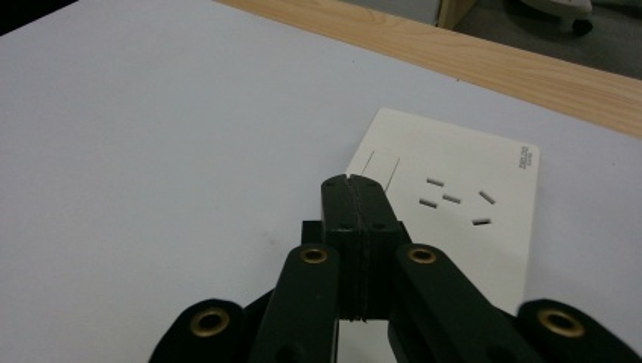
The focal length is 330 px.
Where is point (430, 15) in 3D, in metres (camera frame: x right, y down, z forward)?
(0.429, -0.643, 1.272)

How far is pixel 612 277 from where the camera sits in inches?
5.80

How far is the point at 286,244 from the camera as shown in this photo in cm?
16.8

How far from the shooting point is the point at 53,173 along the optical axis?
209 millimetres

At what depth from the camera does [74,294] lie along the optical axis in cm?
15.9

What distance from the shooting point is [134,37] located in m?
0.307

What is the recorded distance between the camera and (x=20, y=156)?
0.221m

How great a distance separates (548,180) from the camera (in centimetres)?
18.1

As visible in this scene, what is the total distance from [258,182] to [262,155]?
0.83 inches

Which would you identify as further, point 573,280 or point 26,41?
point 26,41

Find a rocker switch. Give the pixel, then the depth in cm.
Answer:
(382, 167), 16.2 cm

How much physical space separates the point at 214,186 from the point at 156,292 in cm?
6.4

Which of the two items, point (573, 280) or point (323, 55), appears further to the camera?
point (323, 55)

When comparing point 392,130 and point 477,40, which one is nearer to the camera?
point 392,130

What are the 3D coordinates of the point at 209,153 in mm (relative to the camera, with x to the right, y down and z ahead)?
(-71, -18, 210)

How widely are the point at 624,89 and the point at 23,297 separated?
0.410m

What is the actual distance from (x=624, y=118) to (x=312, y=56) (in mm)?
233

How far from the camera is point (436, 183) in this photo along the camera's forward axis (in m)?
0.154
